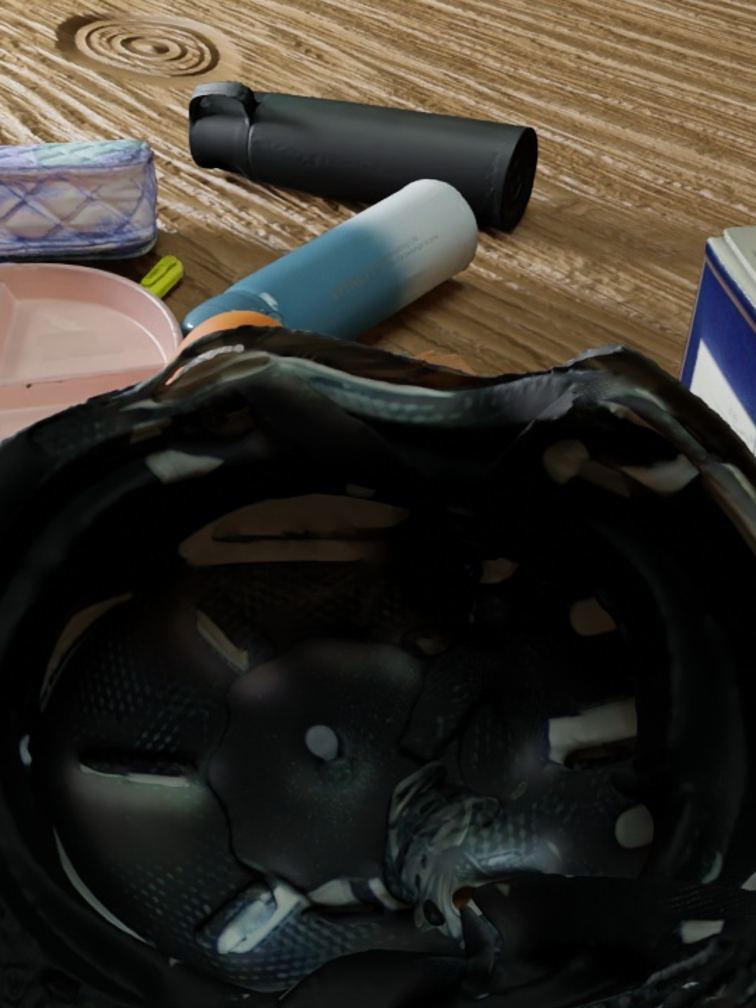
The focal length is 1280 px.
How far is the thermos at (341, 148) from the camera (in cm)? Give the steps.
Edges: (189, 121), (534, 181)
Real size across the line of sight ~ 24.3 cm
Apparent size = sqrt((534 - 189)**2 + (181 - 121)**2) = 350 px
Distance = focal length * real size / apparent size = 1280 * 24.3 / 350 = 88.9 cm
